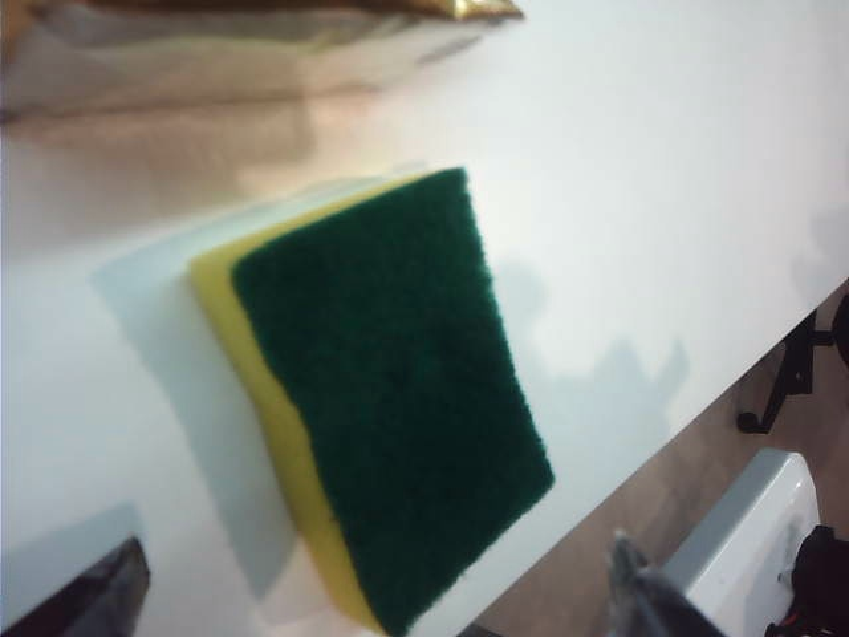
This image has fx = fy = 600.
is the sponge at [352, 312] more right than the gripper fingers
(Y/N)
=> N.
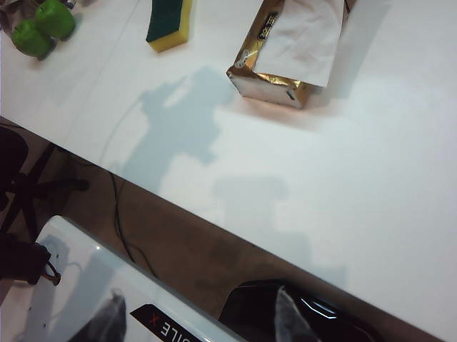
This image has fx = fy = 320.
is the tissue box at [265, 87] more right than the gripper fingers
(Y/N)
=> Y.
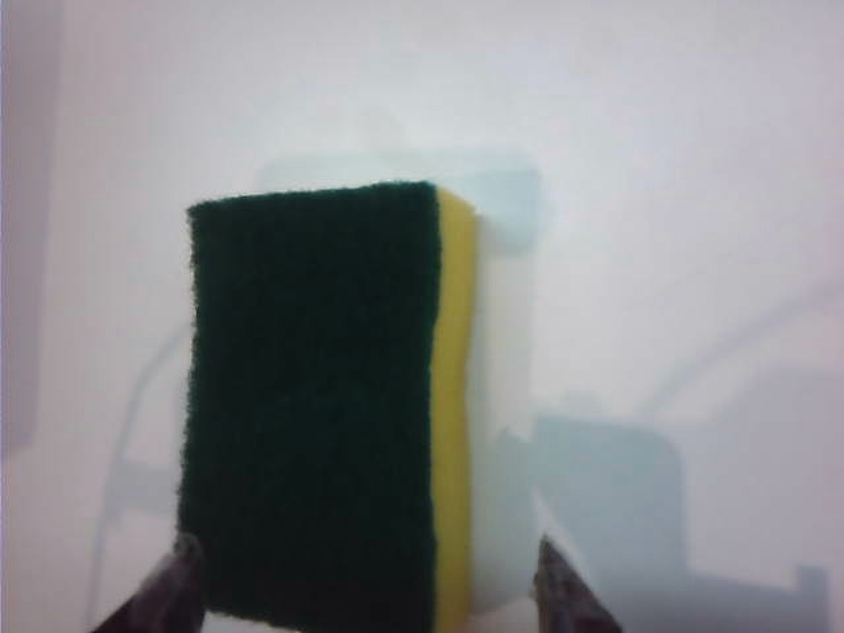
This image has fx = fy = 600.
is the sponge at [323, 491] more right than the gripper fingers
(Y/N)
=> N.
